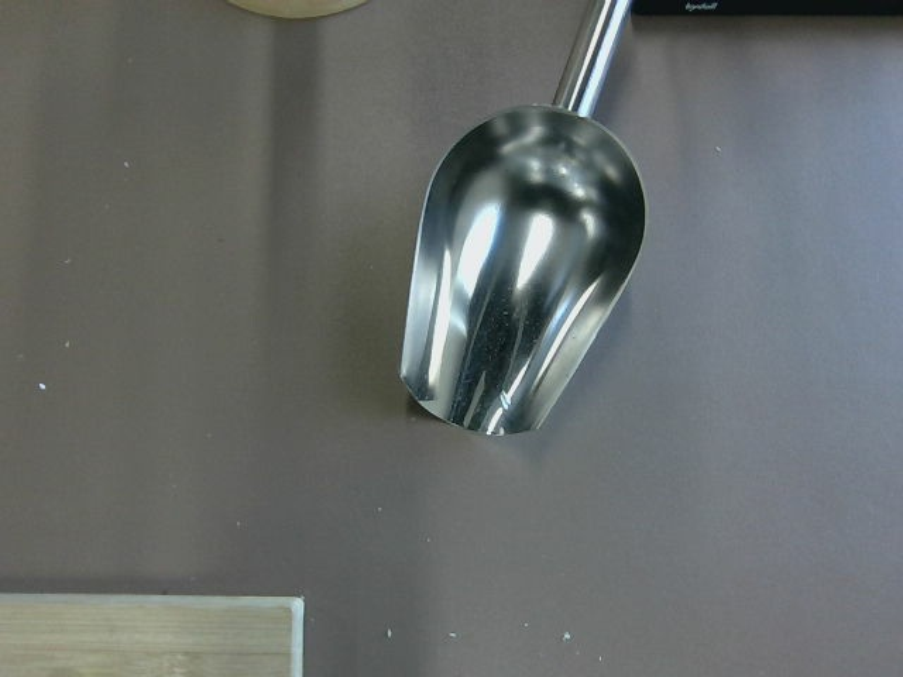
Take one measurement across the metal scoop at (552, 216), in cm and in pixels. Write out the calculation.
Real size ≈ 9.8 cm
Edges: (426, 192), (644, 234)
Apparent size = √((644 - 426)² + (234 - 192)²) = 222 px
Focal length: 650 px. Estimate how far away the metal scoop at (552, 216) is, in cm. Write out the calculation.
Depth = focal length × real size / apparent size = 650 × 9.8 / 222 = 28.7 cm
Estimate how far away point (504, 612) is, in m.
0.306
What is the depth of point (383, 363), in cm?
32.3
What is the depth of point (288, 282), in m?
0.329
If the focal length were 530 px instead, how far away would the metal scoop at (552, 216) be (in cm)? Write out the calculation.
Depth = focal length × real size / apparent size = 530 × 9.8 / 222 = 23.4 cm
